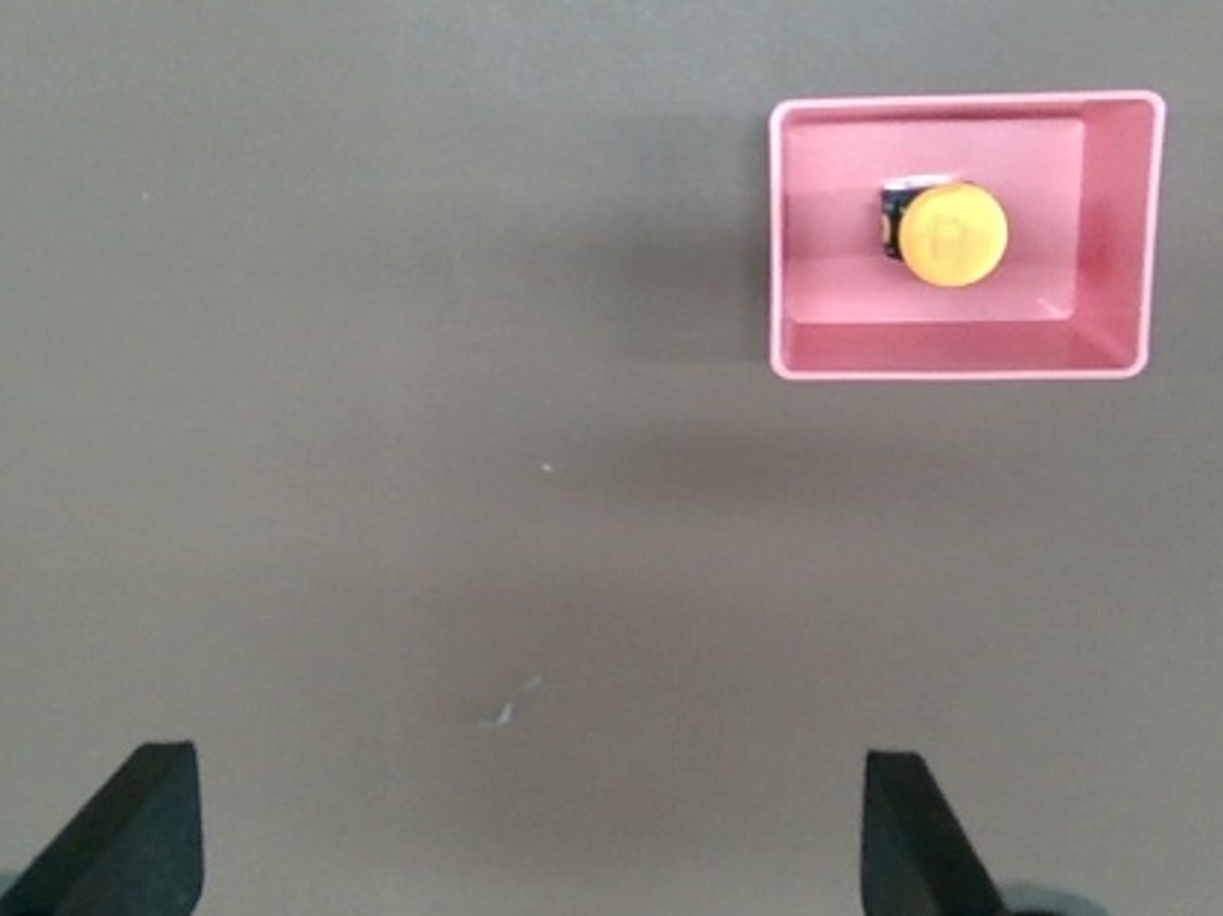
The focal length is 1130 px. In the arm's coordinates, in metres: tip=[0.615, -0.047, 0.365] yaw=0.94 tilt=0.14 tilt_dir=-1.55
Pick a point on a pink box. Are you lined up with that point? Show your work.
Pink box: at (1066, 158)
Spot straight below the gripper: (676, 336)
Gap right in the image: about 0.169 m
Gap up in the image: about 0.081 m
Image right, in the arm's axes = (cos(yaw), sin(yaw)) = (cos(0.94), sin(0.94)) = (0.590, 0.808)
Image up, in the arm's axes = (-sin(yaw), cos(yaw)) = (-0.808, 0.590)
Move = gap right * image right + gap up * image up = 0.169 * (0.590, 0.808) + 0.081 * (-0.808, 0.590) = (0.034, 0.184) m
New position = tip + move = (0.615, -0.047) + (0.034, 0.184) = (0.649, 0.137) m
Distance to move = sqrt(0.034^2 + 0.184^2) = 0.187 m
Lined up (within 0.02 m)? 0.187 >= 0.02, so no
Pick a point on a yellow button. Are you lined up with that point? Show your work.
Yellow button: at (950, 234)
Spot straight below the gripper: (676, 336)
Gap right in the image: about 0.106 m
Gap up in the image: about 0.054 m
Image right, in the arm's axes = (cos(yaw), sin(yaw)) = (cos(0.94), sin(0.94)) = (0.590, 0.808)
Image up, in the arm's axes = (-sin(yaw), cos(yaw)) = (-0.808, 0.590)
Move = gap right * image right + gap up * image up = 0.106 * (0.590, 0.808) + 0.054 * (-0.808, 0.590) = (0.019, 0.118) m
New position = tip + move = (0.615, -0.047) + (0.019, 0.118) = (0.634, 0.071) m
Distance to move = sqrt(0.019^2 + 0.118^2) = 0.120 m
Lined up (within 0.02 m)? 0.120 >= 0.02, so no
